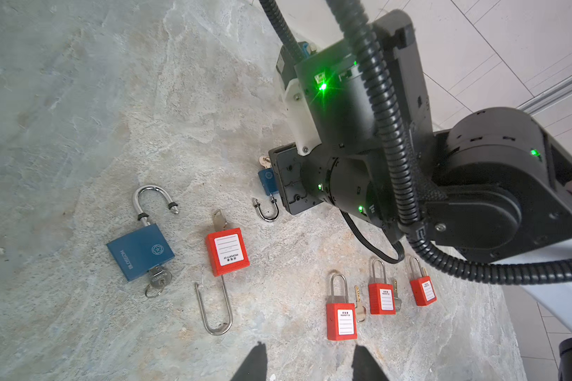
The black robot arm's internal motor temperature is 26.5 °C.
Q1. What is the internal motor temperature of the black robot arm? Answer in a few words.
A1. 26.5 °C

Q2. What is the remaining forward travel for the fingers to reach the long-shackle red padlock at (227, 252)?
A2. 16.7 centimeters

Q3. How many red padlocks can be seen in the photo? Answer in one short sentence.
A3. There are four red padlocks.

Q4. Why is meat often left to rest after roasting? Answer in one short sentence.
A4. Resting helps the meat keep its juices when it is cut.

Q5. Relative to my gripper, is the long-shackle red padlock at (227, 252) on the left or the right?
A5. Left

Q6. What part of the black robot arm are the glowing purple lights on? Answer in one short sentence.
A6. The glowing lights on the arm's black housings are green, not purple.

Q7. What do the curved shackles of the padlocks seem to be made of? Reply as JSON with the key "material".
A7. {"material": "metal"}

